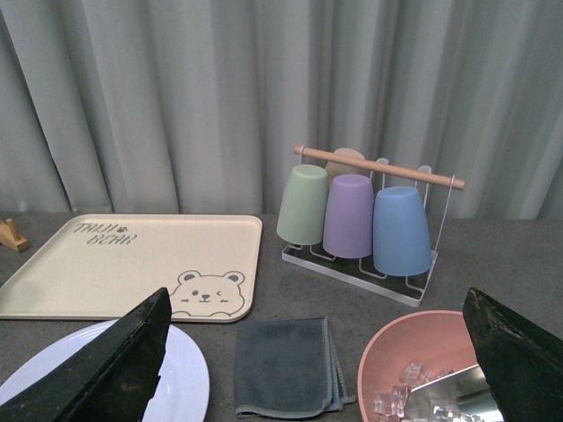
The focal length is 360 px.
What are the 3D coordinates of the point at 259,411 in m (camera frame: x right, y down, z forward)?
(-0.023, 0.210, 0.367)

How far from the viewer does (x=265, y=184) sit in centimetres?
74.2

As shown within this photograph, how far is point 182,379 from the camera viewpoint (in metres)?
0.38

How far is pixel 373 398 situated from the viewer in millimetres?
341

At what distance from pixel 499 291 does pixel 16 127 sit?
2.874ft

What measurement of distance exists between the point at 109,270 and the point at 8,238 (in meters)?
0.22

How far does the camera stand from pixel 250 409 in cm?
36.9

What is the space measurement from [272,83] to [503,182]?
505 millimetres

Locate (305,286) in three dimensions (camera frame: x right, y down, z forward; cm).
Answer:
(3.7, 11.7, 55.0)

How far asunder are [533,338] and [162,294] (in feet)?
0.29

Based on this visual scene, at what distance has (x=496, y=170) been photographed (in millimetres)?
702

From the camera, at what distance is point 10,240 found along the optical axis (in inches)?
25.08

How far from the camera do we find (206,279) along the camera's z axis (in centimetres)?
56.3

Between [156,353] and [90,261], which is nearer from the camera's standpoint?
[156,353]

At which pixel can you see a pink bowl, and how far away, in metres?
(414, 356), 0.377 metres

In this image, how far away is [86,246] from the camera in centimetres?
65.0

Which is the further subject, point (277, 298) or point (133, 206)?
point (133, 206)

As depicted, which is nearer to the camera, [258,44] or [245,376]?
[245,376]
